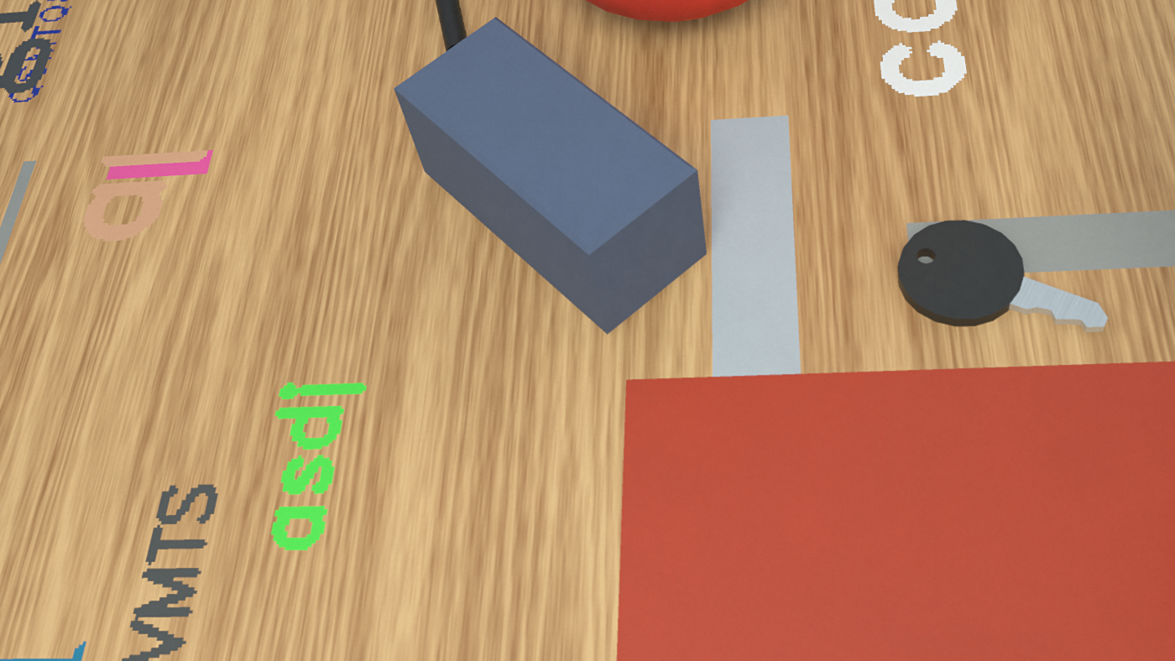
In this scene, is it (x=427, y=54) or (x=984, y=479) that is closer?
(x=984, y=479)

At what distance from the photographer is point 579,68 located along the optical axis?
1.125 feet

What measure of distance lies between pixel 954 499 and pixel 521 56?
0.134 meters

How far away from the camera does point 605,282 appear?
0.925 feet

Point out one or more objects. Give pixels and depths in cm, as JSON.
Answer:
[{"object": "block", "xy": [556, 172], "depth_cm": 28.3}]

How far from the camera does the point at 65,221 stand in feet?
1.110

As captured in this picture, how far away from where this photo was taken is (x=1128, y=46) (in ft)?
1.055

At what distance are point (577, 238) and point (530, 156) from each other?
0.081 feet

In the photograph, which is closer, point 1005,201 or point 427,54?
point 1005,201

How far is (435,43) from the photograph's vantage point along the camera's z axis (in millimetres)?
355

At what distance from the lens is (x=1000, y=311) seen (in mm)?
284

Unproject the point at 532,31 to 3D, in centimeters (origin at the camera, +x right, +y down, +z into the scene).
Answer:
(-1.4, -7.8, 35.3)

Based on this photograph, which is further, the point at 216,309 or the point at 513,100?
the point at 216,309

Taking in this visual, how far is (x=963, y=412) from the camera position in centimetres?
27.4

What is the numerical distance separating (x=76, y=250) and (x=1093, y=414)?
0.784 feet

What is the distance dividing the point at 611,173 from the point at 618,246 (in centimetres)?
1.6

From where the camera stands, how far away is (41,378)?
31.2cm

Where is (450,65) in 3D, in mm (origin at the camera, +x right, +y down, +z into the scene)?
(-31, -60, 305)
